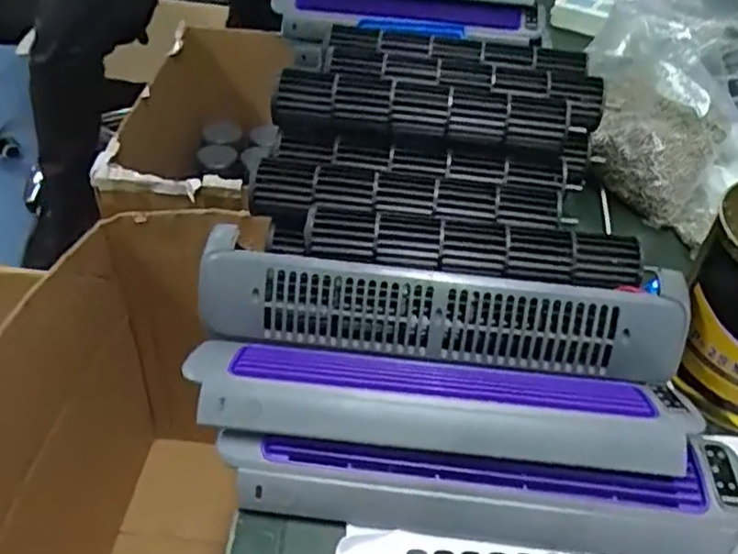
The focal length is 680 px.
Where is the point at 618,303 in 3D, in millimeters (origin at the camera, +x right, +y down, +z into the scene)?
(152, 16, 411)

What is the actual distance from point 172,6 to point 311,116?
0.884m

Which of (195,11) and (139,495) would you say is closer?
(139,495)

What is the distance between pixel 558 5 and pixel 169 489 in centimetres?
85.6

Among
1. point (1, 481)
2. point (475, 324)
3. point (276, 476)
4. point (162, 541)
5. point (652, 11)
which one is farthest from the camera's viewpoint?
point (162, 541)

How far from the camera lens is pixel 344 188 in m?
0.474

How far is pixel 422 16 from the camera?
638mm

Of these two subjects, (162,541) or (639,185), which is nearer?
(639,185)

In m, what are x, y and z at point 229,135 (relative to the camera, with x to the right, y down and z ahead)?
(-0.251, -0.254, 1.211)

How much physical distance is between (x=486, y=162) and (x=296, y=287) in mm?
179

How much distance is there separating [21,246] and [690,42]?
1301 millimetres

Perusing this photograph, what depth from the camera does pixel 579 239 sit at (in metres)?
0.448

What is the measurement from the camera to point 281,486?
1.220ft

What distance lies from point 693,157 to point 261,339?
1.303ft

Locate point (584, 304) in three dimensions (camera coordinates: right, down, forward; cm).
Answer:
(13.2, 1.7, 41.3)

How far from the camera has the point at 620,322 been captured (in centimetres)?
41.2

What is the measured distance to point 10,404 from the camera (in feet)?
2.502

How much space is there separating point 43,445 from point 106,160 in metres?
0.356

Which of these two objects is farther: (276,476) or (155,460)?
(155,460)

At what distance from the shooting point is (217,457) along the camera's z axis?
3.347ft

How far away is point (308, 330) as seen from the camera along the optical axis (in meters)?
0.432

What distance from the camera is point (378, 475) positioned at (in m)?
0.373

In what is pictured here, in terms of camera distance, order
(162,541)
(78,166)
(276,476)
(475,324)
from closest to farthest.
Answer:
1. (276,476)
2. (475,324)
3. (162,541)
4. (78,166)
